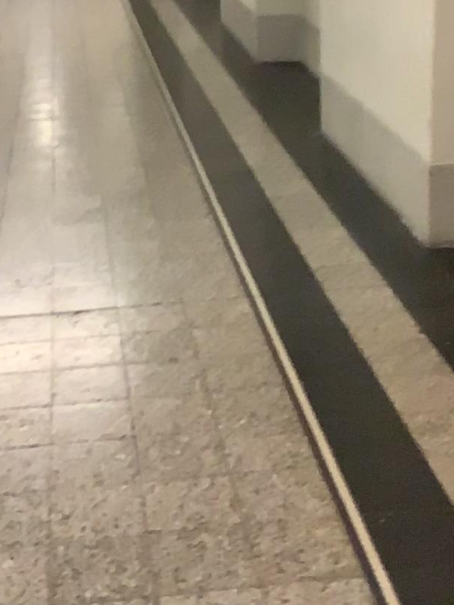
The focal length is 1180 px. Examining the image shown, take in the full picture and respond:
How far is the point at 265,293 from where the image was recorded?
145 inches

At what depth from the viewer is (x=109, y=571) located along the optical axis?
93.7 inches

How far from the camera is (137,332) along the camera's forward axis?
342 centimetres

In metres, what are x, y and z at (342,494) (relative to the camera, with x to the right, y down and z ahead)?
(0.25, 0.40, 2.61)

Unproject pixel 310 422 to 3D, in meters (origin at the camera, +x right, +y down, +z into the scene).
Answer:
(0.20, 0.28, 2.91)

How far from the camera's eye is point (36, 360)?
3259 mm

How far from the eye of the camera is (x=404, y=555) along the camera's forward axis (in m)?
2.41

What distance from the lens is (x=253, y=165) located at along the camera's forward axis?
4790mm

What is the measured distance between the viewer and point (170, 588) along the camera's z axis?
2.33 m

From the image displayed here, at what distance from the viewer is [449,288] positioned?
12.1 ft

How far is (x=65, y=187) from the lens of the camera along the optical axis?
463cm
